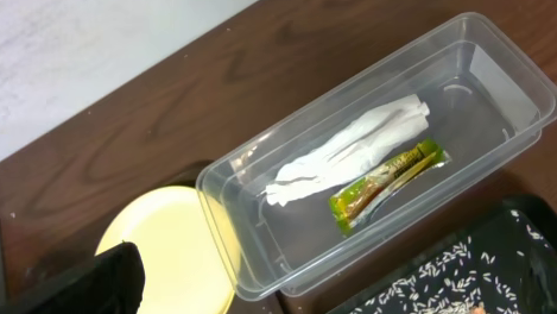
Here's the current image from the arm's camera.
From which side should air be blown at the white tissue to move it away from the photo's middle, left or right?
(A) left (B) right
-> A
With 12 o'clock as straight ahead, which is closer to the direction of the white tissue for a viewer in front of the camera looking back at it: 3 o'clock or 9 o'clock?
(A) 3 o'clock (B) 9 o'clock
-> B
